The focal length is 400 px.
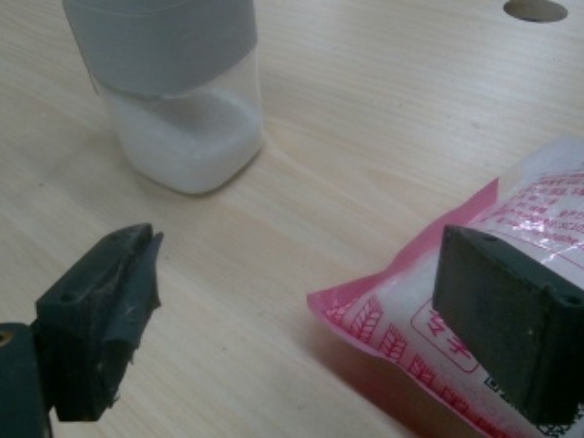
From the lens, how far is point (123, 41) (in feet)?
0.501

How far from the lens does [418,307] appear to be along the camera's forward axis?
0.466 feet

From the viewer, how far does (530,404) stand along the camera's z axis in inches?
2.77

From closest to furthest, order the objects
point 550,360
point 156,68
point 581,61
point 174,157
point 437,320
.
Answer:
point 550,360 < point 437,320 < point 156,68 < point 174,157 < point 581,61

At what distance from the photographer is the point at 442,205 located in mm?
217

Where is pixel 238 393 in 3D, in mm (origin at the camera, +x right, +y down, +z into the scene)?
(-22, 69, 156)

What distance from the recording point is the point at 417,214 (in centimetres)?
21.4

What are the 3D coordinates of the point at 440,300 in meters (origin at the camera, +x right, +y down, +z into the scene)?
(0.035, 0.019, 0.098)

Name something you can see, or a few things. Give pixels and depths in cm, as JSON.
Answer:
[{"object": "bag", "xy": [566, 229], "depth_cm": 13.7}, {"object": "container", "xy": [177, 101], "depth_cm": 17.7}]

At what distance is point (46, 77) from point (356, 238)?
0.956 ft

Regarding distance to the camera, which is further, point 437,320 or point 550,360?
point 437,320

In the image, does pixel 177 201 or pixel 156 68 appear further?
pixel 177 201

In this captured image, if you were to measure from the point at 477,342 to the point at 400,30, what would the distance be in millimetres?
327

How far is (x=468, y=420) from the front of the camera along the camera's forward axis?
13.4cm

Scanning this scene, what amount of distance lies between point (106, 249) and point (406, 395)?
12.7 cm

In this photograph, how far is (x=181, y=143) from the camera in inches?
7.75

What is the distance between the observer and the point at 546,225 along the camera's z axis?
14.2 cm

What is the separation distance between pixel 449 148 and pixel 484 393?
158 millimetres
